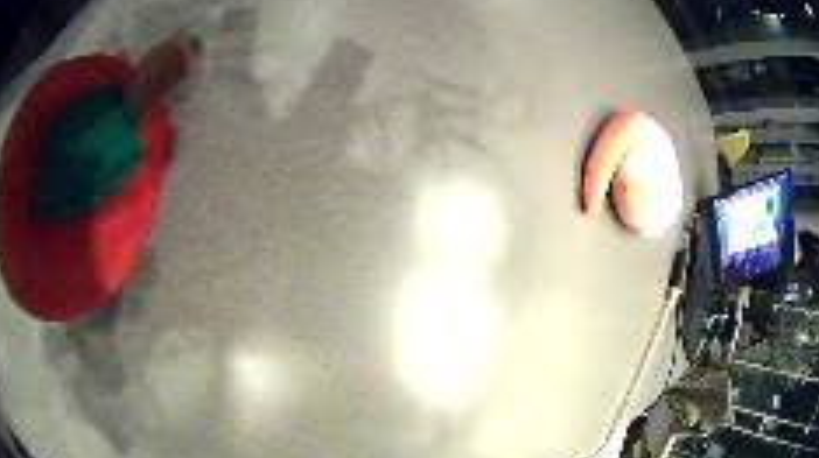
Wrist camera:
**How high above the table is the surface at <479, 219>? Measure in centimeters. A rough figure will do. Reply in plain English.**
The surface at <479, 219> is 0 centimeters above the table.

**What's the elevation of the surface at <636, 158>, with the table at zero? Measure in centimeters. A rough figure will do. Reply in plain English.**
The surface at <636, 158> is 3 centimeters above the table.

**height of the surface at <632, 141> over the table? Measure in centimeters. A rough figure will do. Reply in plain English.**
Measured up from the table, the surface at <632, 141> is at 3 centimeters.

